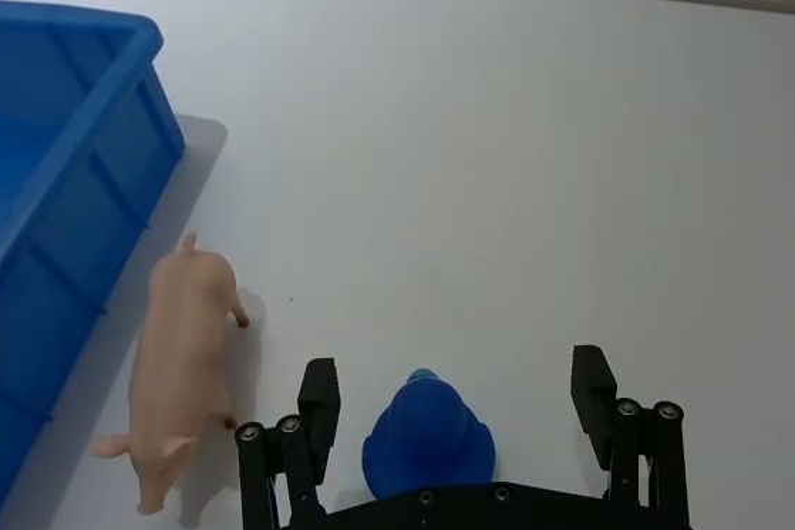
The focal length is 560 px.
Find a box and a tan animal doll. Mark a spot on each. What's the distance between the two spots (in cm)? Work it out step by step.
Box: at (73, 169), depth ≈ 21.3 cm
Tan animal doll: at (181, 364), depth ≈ 18.8 cm
Gap in the image plane ≈ 8.7 cm
Depth gap = 21.3 − 18.8 = 2.5 cm
Distance = √(gap in the image plane² + depth gap²) = √(8.7² + 2.5²) = 9.1 cm
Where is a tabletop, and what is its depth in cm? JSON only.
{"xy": [626, 144], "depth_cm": 32.4}
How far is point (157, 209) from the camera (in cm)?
28.7
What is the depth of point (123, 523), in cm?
20.5
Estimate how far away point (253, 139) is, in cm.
31.8
